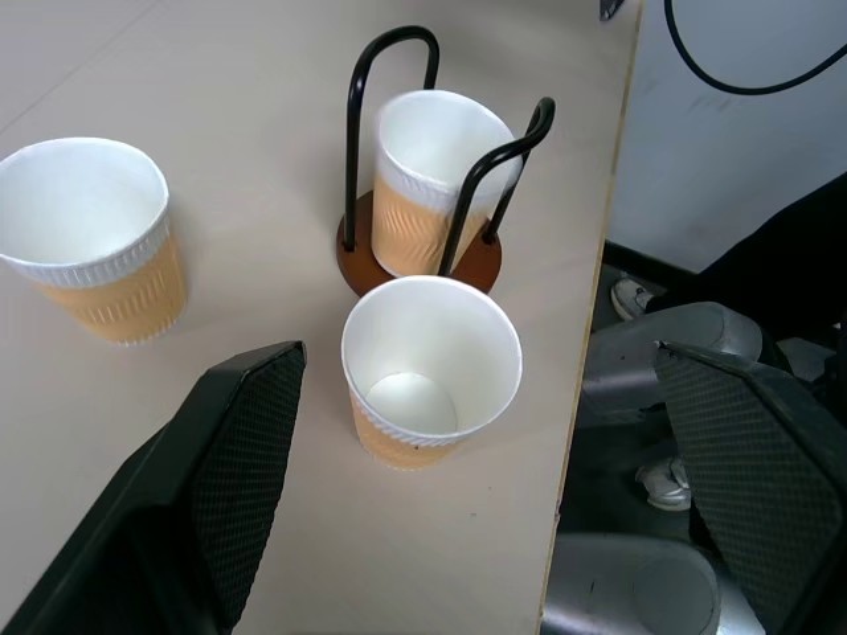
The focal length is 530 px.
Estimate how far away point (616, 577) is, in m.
0.39
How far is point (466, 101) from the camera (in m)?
0.26
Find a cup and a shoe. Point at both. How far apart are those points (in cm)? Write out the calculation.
Cup: at (84, 201), depth ≈ 25.0 cm
Shoe: at (630, 298), depth ≈ 102.0 cm
Gap across the image ≈ 57.1 cm
Depth gap = 102.0 − 25.0 = 77.0 cm
Total distance = √(gap across the image² + depth gap²) = √(57.1² + 77.0²) = 95.9 cm
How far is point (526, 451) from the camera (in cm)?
28.9
